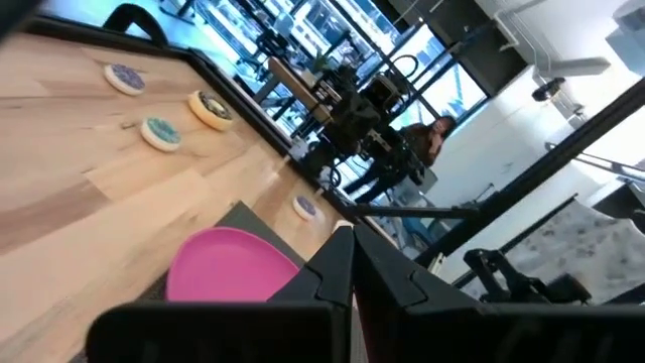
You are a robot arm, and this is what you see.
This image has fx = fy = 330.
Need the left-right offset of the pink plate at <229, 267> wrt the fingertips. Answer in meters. left 0.109
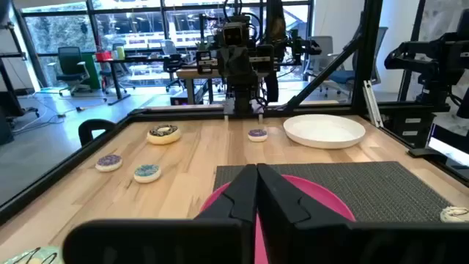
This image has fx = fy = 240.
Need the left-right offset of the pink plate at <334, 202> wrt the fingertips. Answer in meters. right 0.123
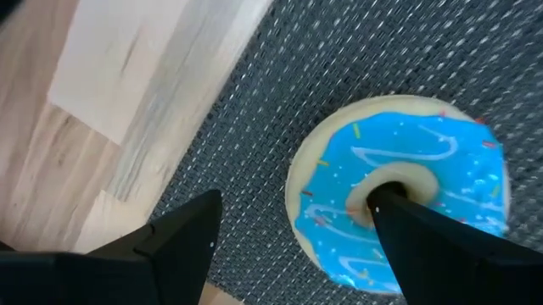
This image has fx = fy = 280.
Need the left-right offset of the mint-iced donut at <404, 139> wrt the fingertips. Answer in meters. right 0.035
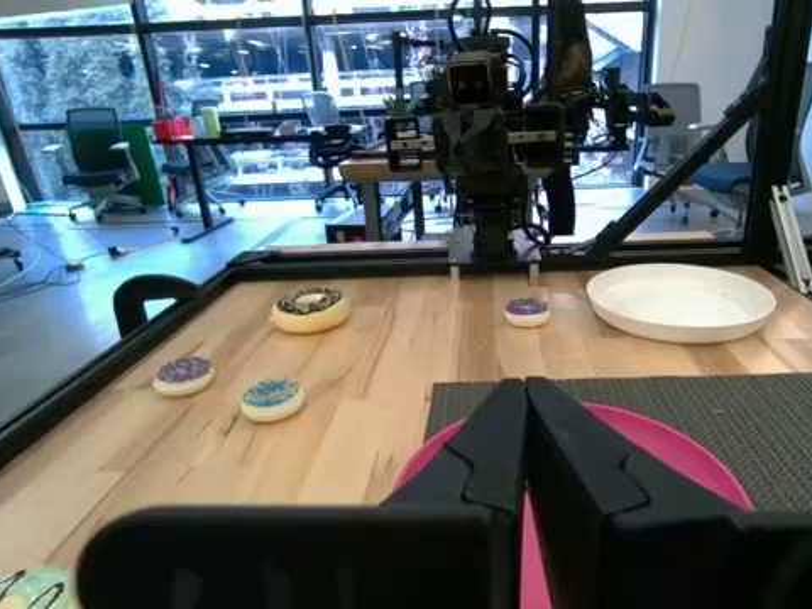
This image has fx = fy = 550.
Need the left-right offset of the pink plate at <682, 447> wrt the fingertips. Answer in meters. right 0.117
